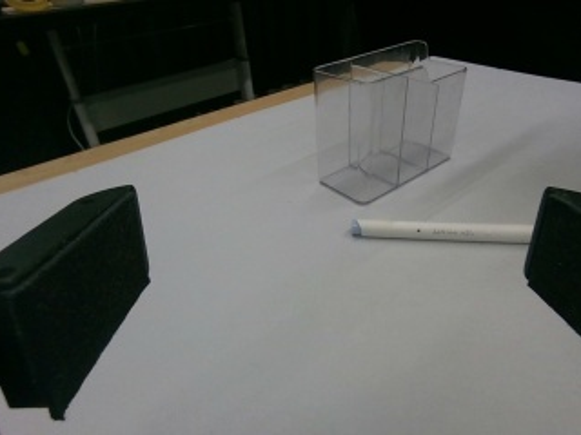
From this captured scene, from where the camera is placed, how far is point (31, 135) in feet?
5.374

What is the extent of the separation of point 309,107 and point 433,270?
13.36 inches

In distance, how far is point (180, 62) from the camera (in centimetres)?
212.3

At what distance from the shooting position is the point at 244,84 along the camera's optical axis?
197.3 cm

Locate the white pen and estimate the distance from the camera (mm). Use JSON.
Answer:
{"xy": [443, 232], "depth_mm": 276}

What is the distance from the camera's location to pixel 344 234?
298 mm

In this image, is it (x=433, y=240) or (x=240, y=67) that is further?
(x=240, y=67)

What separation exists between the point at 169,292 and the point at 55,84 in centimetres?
166.4

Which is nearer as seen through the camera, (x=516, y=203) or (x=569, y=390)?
(x=569, y=390)

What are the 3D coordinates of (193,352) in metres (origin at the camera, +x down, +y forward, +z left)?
(0.076, 0.223, 0.054)

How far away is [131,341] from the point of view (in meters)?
0.232

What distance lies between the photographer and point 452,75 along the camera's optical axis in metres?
0.320

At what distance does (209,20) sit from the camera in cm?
211.4

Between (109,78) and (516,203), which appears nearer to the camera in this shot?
(516,203)

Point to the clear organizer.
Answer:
[389,116]

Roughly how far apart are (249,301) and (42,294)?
193mm

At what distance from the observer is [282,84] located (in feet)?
8.784

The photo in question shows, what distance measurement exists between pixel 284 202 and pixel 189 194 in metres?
0.091

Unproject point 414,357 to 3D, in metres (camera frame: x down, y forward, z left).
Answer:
(0.075, 0.206, -0.066)
